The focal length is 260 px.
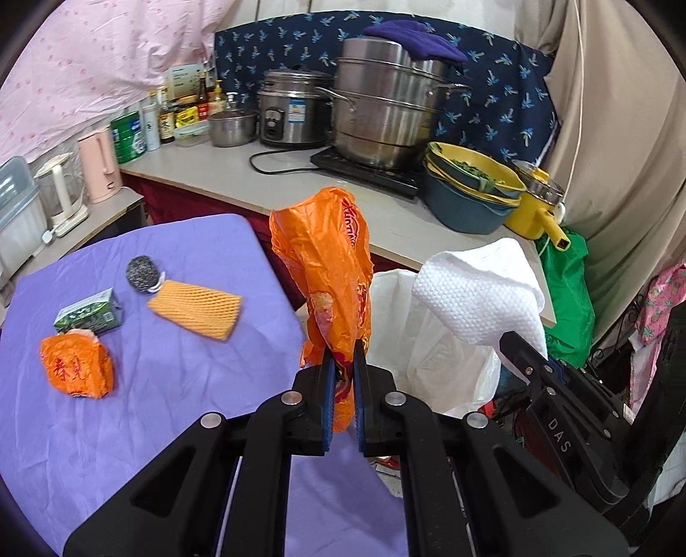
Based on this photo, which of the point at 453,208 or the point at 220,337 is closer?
the point at 220,337

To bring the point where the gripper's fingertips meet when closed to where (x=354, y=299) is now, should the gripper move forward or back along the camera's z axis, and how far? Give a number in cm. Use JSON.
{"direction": "back", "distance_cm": 2.3}

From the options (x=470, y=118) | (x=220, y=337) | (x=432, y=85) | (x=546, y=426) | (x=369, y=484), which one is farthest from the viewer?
(x=470, y=118)

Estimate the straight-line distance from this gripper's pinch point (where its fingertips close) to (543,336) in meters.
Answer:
0.143

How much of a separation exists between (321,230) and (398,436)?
0.246 feet

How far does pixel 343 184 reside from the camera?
590mm

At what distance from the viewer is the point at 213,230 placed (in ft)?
1.514

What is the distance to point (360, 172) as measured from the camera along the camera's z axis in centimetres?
57.7

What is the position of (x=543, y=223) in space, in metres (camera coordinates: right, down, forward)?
(0.460, -0.127, 0.472)

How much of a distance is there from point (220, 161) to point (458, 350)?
0.746 meters

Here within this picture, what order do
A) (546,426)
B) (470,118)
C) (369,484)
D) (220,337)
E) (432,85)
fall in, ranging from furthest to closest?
(470,118) > (432,85) > (220,337) > (369,484) > (546,426)

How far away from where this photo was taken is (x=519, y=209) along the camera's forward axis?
528mm

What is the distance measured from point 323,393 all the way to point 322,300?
34 millimetres

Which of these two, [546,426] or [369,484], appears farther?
[369,484]

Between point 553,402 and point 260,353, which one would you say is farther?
point 260,353

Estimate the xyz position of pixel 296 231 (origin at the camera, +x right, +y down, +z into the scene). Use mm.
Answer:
(-17, -17, 92)

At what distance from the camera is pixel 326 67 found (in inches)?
28.54

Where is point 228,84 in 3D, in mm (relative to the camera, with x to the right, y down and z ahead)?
(-540, -907, 900)

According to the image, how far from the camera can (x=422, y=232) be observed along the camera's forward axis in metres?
0.489

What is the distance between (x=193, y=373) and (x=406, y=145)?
592mm

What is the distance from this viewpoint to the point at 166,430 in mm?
206

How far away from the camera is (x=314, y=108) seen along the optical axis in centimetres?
66.5

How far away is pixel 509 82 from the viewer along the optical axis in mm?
510

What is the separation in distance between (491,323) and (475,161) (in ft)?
1.785

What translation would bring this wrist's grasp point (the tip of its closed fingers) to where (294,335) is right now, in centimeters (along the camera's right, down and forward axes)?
(-6.5, 4.1, 20.7)

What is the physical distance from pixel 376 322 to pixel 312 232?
1.247 feet

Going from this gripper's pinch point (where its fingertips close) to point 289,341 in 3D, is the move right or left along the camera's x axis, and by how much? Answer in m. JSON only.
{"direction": "left", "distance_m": 0.071}
